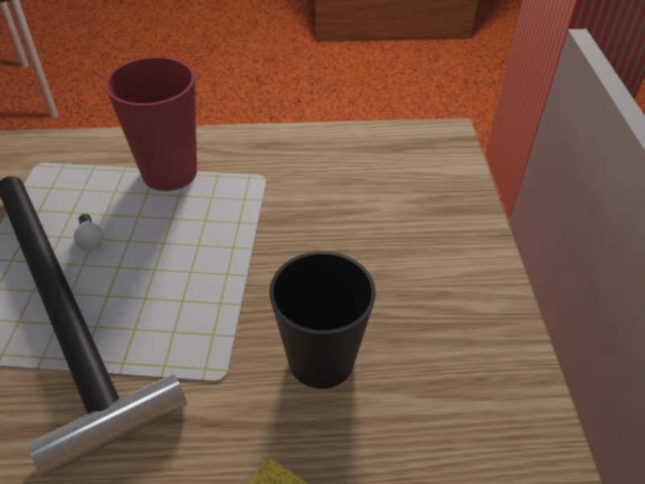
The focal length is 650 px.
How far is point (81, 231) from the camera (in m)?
0.597
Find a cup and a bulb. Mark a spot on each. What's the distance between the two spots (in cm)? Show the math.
Cup: pixel (159, 123), depth: about 60.2 cm
Bulb: pixel (88, 234), depth: about 59.7 cm
Difference across the image: about 12.2 cm
Depth difference = 60.2 - 59.7 = 0.5 cm
Distance = sqrt(difference across the image^2 + depth difference^2) = sqrt(12.2^2 + 0.5^2) = 12.2 cm
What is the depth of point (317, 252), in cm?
49.6
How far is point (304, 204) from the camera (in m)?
0.666
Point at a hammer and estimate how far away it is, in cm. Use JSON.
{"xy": [79, 354], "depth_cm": 50.6}
